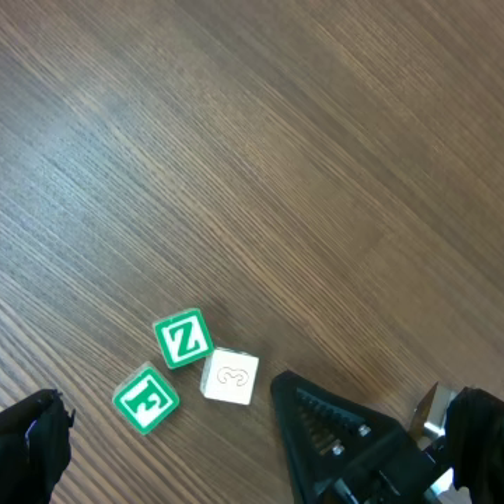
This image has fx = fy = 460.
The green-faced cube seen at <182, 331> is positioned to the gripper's left.
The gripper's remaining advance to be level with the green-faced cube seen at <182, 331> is 15.9cm.
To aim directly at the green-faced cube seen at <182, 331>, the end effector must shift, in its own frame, down.
